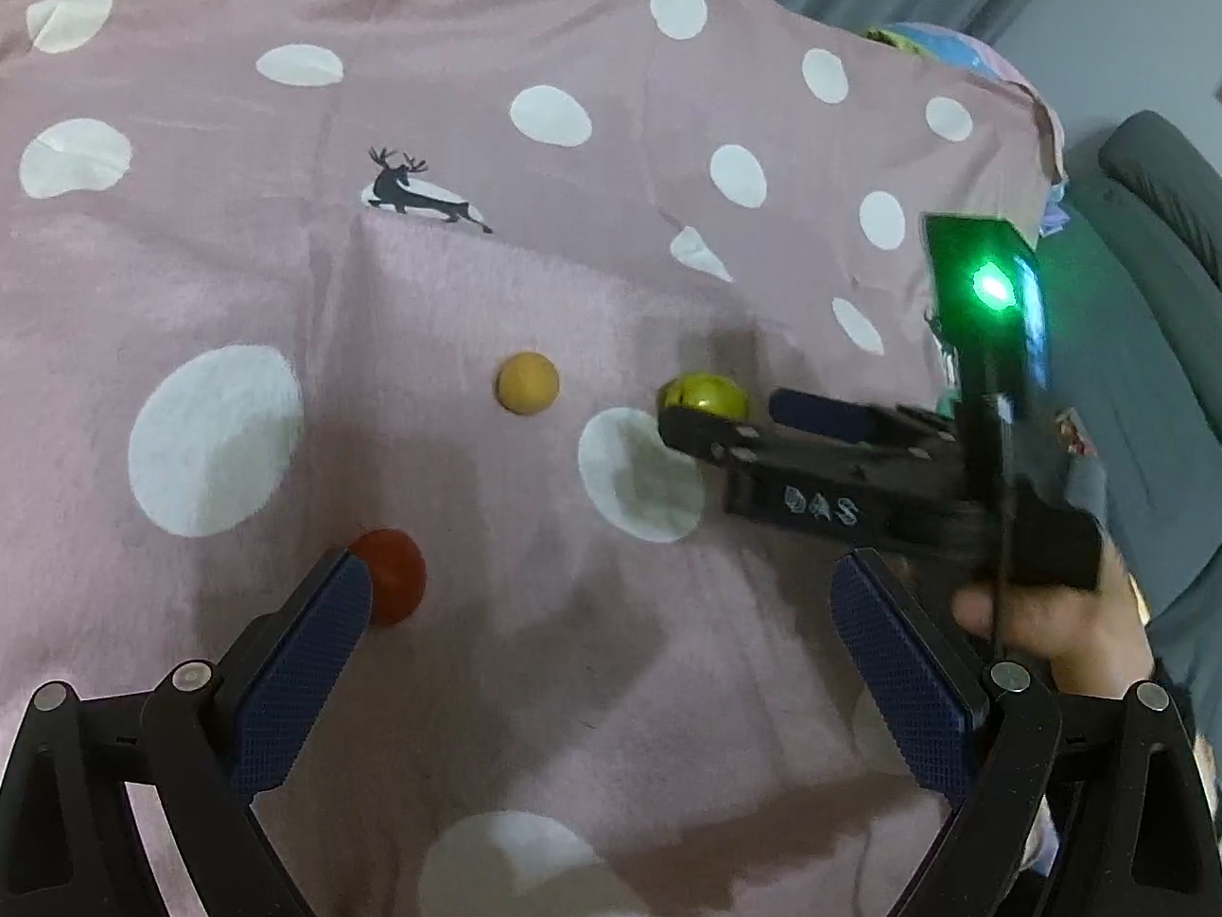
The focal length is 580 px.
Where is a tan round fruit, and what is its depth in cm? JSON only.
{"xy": [528, 382], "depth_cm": 24.2}
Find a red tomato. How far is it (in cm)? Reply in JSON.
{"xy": [389, 574], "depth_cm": 15.8}
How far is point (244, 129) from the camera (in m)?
0.268
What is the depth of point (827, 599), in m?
0.262
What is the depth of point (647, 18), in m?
0.467
